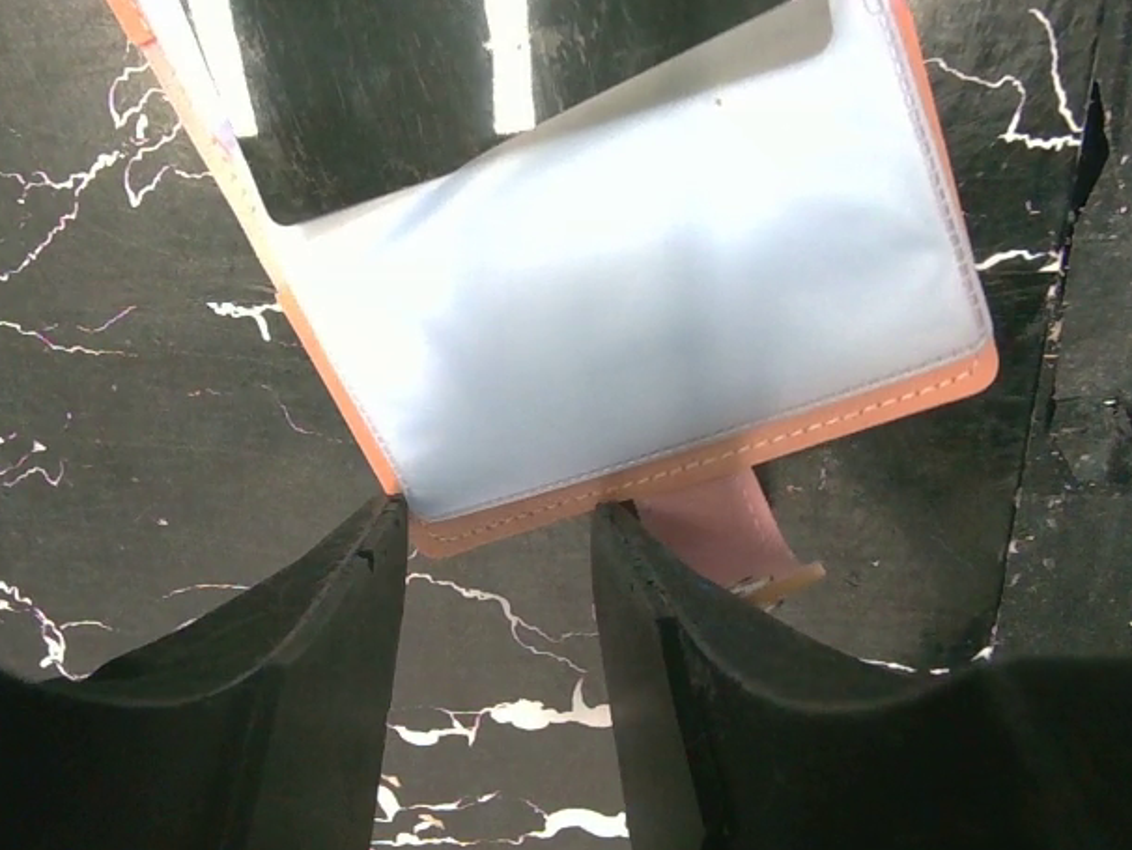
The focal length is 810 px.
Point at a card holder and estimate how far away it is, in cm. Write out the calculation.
Pixel: (667, 294)
Edge pixels: (263, 262), (924, 78)
Size in the image = sqrt((924 - 263)^2 + (262 - 78)^2) = 686 px
True size: about 10.1 cm
Distance from the camera = focal length * true size / size in the image = 810 * 10.1 / 686 = 11.9 cm
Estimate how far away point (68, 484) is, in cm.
17.0
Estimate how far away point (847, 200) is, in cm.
11.1
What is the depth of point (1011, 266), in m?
0.121
